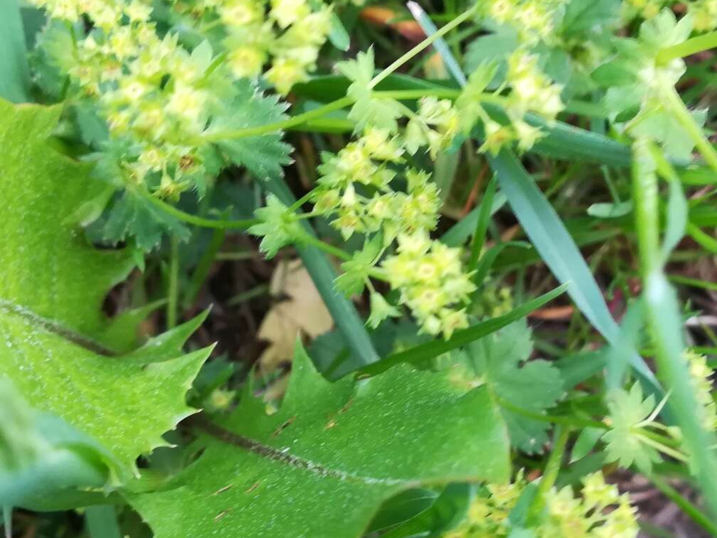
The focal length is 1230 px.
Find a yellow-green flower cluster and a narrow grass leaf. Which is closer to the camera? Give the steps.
Yellow-green flower cluster: at (135, 82), depth ~ 14.4 cm
Narrow grass leaf: at (546, 226), depth ~ 17.5 cm
Depths: 14.4 < 17.5
Closer: yellow-green flower cluster
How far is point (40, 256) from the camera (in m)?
0.169
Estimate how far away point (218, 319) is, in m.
0.221
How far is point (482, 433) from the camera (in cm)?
14.0
